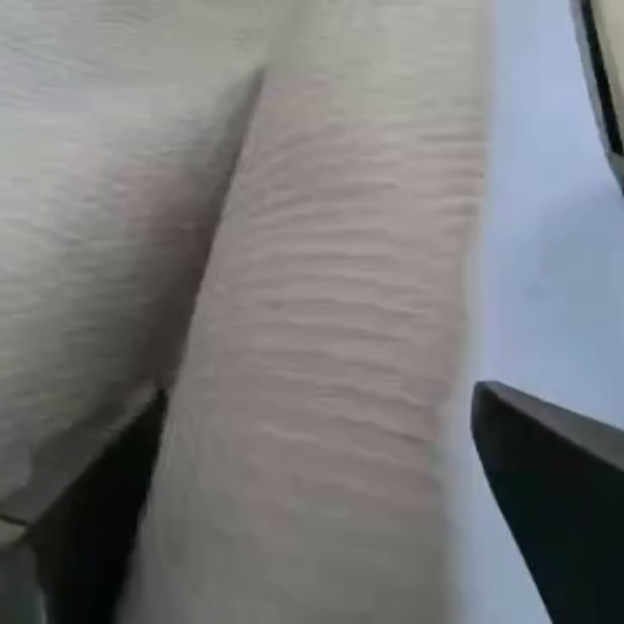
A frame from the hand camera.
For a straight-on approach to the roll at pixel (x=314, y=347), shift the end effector 0.2 cm to the left and 1.8 cm up.
